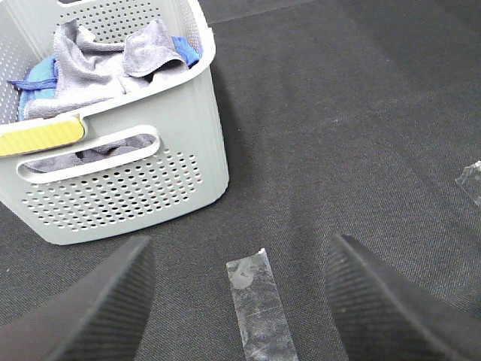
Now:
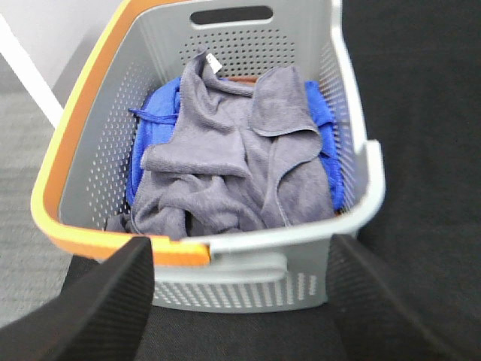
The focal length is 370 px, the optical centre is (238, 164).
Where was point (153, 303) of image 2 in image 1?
[61, 238]
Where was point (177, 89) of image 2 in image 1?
[55, 60]
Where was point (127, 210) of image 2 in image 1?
hidden
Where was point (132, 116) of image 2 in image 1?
[13, 89]
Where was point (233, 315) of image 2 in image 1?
[141, 230]
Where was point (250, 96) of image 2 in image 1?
[123, 50]
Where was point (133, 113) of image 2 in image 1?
[13, 84]
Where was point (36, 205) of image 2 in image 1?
out of view
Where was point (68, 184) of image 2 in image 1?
out of view
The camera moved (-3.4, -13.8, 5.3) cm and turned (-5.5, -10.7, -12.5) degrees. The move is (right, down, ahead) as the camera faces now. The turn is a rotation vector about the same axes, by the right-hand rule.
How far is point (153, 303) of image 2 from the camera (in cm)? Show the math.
Same point in image 1: (61, 238)
Lens distortion: small
Corrected for the turn = (61, 238) rotated by (5.5, 10.7, 12.5) degrees = (134, 168)
Shift in y = 168 - 303 = -135 px
Pixels from centre = 168 - 164 = 4 px
Depth = (focal length * move down - pixels from centre * move ahead) / shift = (370 * (-13.8) - 4 * 5.3) / (-135) = (-5106 - 21.2) / (-135) = -5127.2 / (-135) = 38.0 cm
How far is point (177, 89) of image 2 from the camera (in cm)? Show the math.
Same point in image 1: (55, 60)
Lens distortion: small
Corrected for the turn = (55, 60) rotated by (5.5, 10.7, 12.5) degrees = (158, 0)
Shift in y = 0 - 89 = -89 px
Pixels from centre = 0 - 164 = -164 px
Depth = (focal length * move down - pixels from centre * move ahead) / shift = (370 * (-13.8) - (-164) * 5.3) / (-89) = (-5106 - (-869.2)) / (-89) = -4236.8 / (-89) = 47.6 cm
